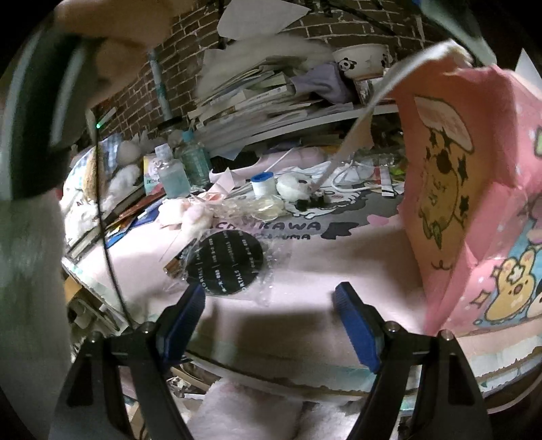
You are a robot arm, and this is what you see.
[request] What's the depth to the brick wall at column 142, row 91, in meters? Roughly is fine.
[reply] ~0.68 m
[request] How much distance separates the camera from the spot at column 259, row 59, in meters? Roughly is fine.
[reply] ~0.36 m
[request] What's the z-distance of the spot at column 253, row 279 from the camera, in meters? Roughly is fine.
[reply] ~0.15 m
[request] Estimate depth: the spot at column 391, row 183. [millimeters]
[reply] ~221 mm
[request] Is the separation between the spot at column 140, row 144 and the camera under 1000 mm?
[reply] yes
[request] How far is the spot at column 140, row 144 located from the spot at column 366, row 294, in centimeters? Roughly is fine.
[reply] ~61 cm
